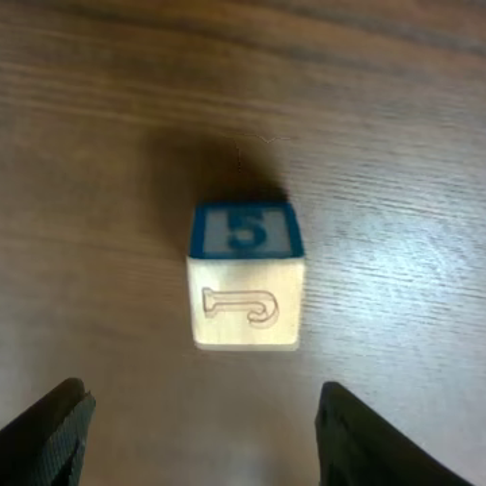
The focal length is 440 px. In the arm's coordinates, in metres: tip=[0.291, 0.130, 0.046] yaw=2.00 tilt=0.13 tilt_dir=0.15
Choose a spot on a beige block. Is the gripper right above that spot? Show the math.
Beige block: pixel (245, 290)
Where the gripper would land: (203, 315)
Offset right in the image: about 0.010 m
Offset up in the image: about 0.008 m
Image right, in the arm's axes = (cos(yaw), sin(yaw)) = (cos(2.00), sin(2.00)) = (-0.416, 0.909)
Image up, in the arm's axes = (-sin(yaw), cos(yaw)) = (-0.909, -0.416)
Move = offset right * image right + offset up * image up = 0.010 * (-0.416, 0.909) + 0.008 * (-0.909, -0.416) = (-0.011, 0.006) m
Goal = tip + move = (0.291, 0.130) + (-0.011, 0.006) = (0.280, 0.136) m
Distance to move = sqrt((-0.011)^2 + 0.006^2) = 0.013 m
Lined up (within 0.02 m)? 0.013 < 0.02, so yes
